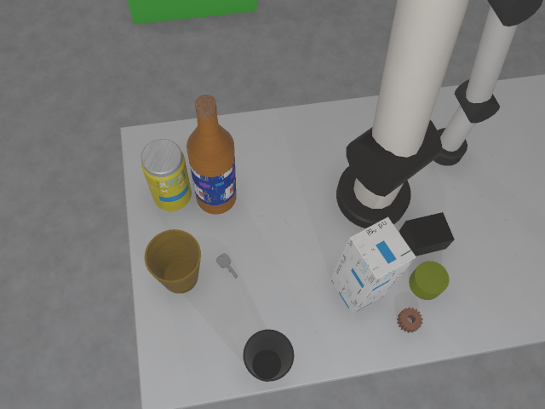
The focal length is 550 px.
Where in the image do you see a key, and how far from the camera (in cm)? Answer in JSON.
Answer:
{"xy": [226, 263], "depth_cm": 99.1}

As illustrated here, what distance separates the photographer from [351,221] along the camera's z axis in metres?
1.03

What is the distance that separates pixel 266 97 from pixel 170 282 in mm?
1351

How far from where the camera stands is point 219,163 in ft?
2.84

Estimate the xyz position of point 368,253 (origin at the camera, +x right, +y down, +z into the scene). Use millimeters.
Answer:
(138, 70, 793)

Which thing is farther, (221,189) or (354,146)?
(221,189)

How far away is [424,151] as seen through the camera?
86.7 centimetres

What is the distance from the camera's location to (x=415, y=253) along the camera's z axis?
1.00 m

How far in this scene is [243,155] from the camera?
1.09 metres

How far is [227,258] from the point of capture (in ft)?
3.26

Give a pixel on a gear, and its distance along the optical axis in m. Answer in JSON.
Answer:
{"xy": [414, 318], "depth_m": 0.951}

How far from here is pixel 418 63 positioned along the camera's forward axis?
680 mm

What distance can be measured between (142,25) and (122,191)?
0.74m

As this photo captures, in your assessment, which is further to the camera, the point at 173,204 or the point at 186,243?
the point at 173,204

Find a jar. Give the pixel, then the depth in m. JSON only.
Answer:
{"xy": [166, 174], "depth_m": 0.903}

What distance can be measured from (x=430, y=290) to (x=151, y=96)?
4.761ft

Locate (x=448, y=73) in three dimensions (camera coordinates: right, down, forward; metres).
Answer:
(0.695, -0.516, 2.181)

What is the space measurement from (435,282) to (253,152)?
1.387 ft

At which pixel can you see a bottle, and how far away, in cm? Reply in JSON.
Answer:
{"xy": [211, 159], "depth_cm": 85.7}

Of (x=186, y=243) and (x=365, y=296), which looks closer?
(x=365, y=296)

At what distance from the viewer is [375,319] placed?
0.96 meters
